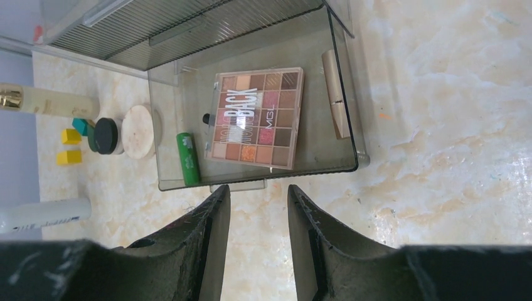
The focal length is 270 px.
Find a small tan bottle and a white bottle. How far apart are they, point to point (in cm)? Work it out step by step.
Small tan bottle: at (22, 98), depth: about 41.4 cm
White bottle: at (28, 216), depth: about 44.3 cm
Difference in the image plane: about 19.0 cm
Depth difference = 44.3 - 41.4 = 2.9 cm
Distance = sqrt(difference in the image plane^2 + depth difference^2) = sqrt(19.0^2 + 2.9^2) = 19.2 cm
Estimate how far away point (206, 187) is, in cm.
35.6
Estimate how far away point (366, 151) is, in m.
0.248
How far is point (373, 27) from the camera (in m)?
0.246
